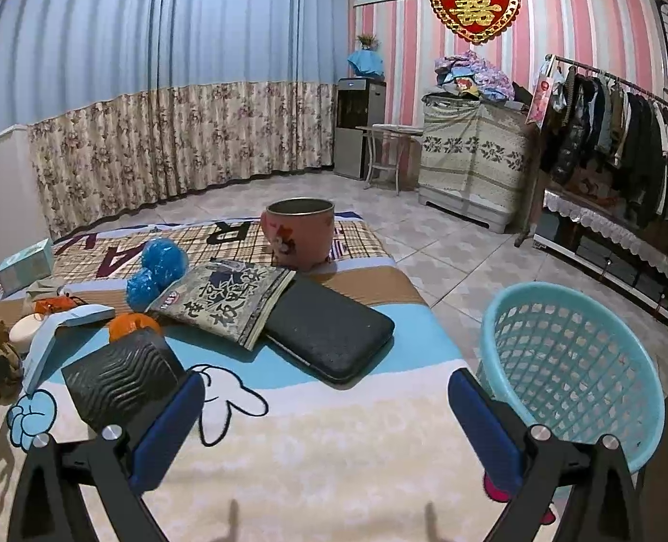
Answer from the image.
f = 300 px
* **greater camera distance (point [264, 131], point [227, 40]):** point [264, 131]
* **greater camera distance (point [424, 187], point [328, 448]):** point [424, 187]
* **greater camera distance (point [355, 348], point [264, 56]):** point [264, 56]
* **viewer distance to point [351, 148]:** 2.74 m
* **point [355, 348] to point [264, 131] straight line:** 2.72 m
